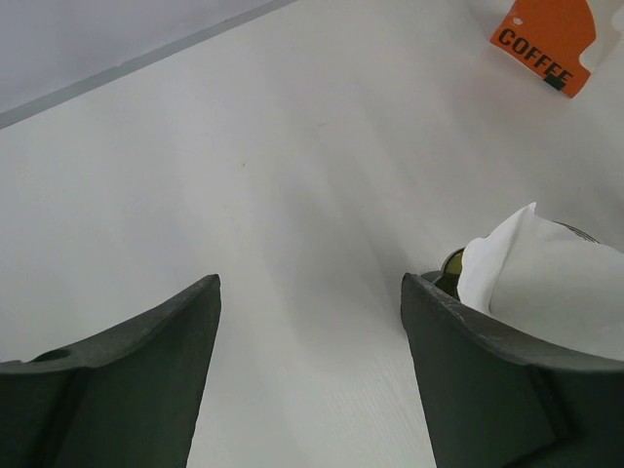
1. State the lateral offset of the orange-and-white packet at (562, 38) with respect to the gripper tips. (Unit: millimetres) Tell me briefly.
Around 274 mm right.
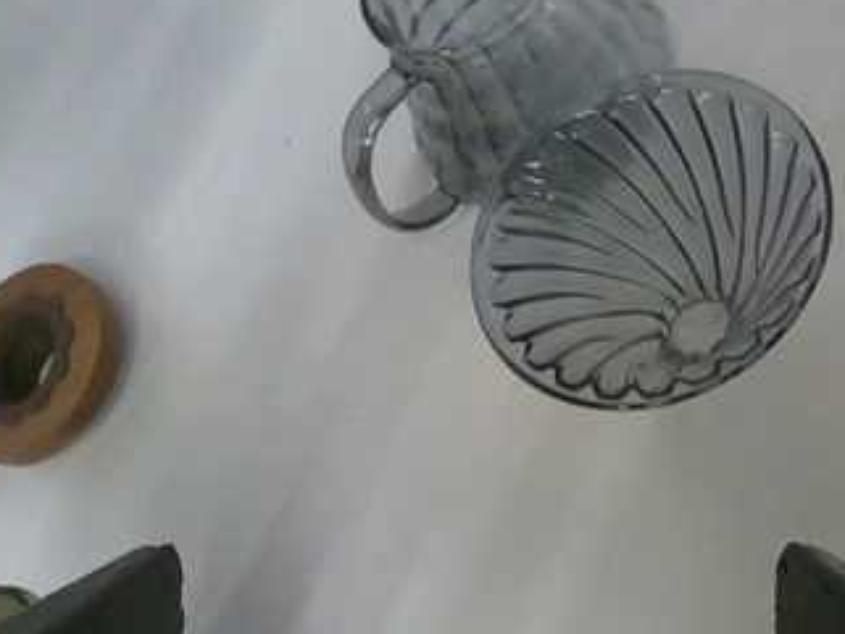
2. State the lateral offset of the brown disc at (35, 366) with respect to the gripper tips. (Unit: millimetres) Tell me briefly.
Around 222 mm left.
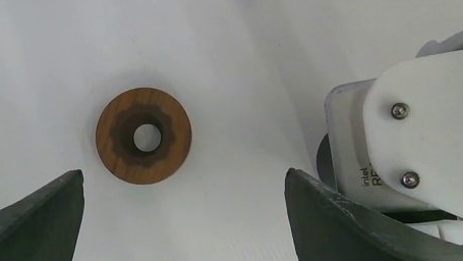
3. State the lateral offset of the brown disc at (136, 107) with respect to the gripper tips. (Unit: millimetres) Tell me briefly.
Around 51 mm left.
